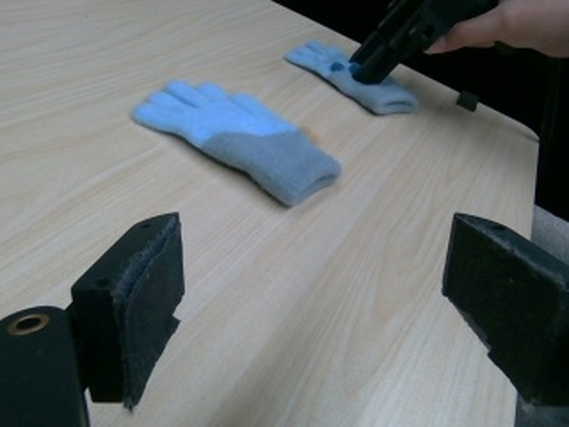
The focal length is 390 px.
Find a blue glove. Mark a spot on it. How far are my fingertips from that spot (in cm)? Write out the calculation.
Where the fingertips would meet: at (314, 239), depth ≈ 11.4 cm
Blue glove: at (224, 121), depth ≈ 24.9 cm
Forward = object depth − fingertip depth = 24.9 − 11.4 = 13.5 cm
Right of the fingertips ≈ -4.6 cm
Down from the fingertips ≈ -6.7 cm
Straight-line distance = √(forward² + right² + down²) = √(13.5² + (-4.6)² + (-6.7)²) = 15.8 cm
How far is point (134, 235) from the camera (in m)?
0.085
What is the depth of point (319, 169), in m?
0.231
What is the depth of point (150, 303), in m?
0.078
